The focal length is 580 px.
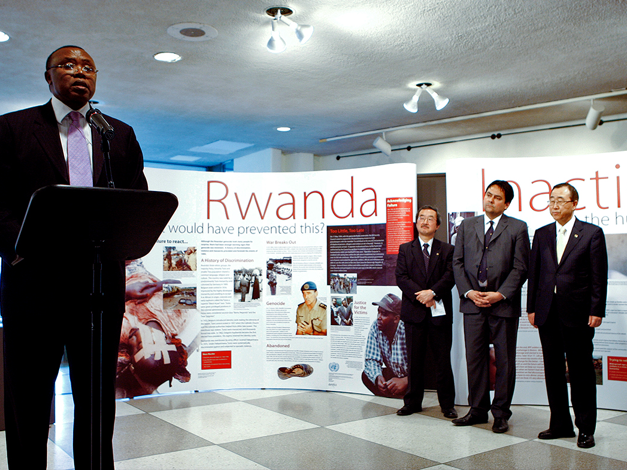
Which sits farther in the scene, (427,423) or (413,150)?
(413,150)

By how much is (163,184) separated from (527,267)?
316 cm

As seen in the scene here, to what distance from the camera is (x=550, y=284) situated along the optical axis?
12.7 ft

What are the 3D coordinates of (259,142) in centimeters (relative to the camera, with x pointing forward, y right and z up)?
(917, -87, 148)

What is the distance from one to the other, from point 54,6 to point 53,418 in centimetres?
295

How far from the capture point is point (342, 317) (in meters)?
5.24

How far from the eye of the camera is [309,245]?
17.6 feet

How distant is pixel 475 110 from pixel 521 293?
11.4 feet

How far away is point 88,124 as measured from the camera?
6.21 ft

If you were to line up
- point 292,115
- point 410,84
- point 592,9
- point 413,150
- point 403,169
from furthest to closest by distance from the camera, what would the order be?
point 413,150
point 292,115
point 410,84
point 403,169
point 592,9

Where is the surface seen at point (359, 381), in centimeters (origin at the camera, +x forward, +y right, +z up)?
(519, 41, -132)

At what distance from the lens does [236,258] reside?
5394 millimetres

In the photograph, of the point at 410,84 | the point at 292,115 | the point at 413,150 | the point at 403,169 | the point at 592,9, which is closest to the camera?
the point at 592,9

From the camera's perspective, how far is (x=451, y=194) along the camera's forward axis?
16.3ft

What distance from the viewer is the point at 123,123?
6.71 feet

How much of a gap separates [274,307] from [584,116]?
186 inches

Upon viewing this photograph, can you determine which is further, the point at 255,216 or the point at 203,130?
the point at 203,130

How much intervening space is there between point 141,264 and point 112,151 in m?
3.41

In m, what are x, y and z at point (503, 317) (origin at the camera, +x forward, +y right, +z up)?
(4.07, 1.35, -0.59)

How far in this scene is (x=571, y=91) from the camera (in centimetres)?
630

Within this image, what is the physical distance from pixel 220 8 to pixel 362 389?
11.1 feet

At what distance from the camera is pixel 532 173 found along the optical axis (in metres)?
4.89

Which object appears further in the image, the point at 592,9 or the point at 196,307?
the point at 196,307
